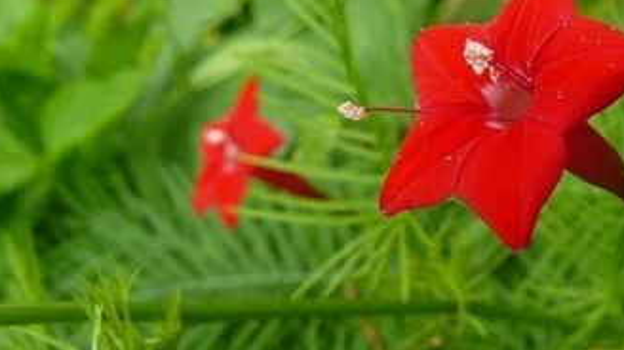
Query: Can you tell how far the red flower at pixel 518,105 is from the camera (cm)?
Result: roughly 15.2 cm
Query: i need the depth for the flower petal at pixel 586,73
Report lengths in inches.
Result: roughly 5.5 in
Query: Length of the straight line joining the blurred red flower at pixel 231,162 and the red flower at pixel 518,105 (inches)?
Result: roughly 2.6 in
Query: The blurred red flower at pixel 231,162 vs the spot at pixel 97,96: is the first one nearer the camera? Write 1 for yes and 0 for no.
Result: 1
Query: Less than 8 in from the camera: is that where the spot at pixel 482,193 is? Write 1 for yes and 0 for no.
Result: 1
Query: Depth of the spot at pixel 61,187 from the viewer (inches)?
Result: roughly 9.8 in
